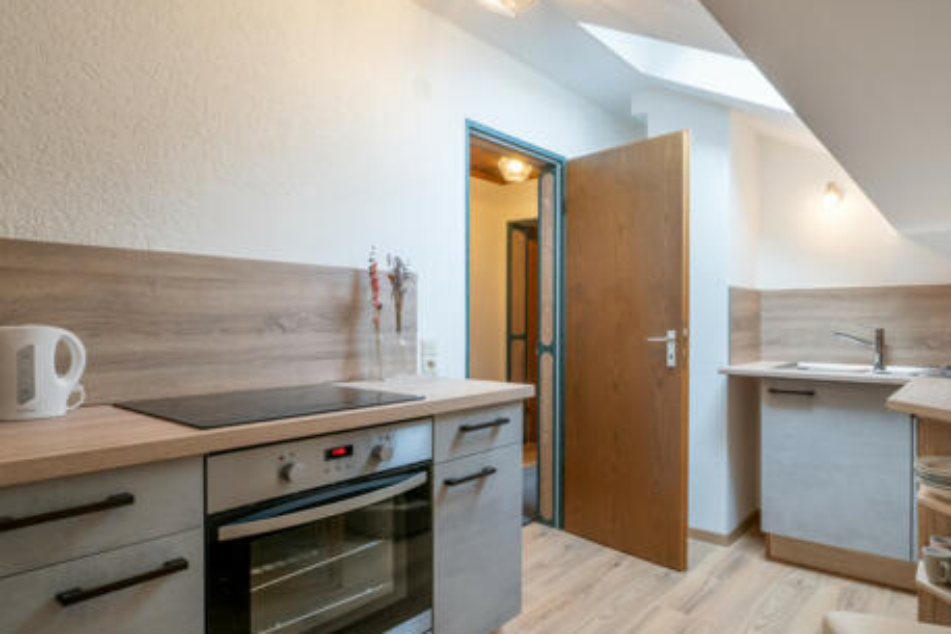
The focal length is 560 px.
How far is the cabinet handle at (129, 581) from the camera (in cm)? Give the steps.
Edge pixels: (55, 602), (188, 562)
True size ≈ 24.9 cm
Size in the image = √((188 - 55)² + (602 - 562)²) = 139 px
Distance = focal length · true size / size in the image = 560 · 24.9 / 139 = 100.3 cm
